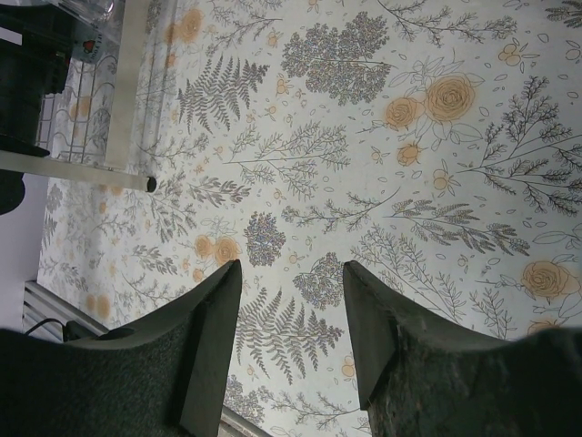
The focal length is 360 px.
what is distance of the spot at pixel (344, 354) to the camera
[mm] 343 millimeters.
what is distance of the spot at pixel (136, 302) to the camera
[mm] 528 millimeters.
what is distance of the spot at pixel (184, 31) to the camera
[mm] 487 millimeters.
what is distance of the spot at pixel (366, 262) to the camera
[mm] 334 millimeters.
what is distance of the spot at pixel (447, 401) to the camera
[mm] 56 millimeters.
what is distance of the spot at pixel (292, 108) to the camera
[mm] 384 millimeters.
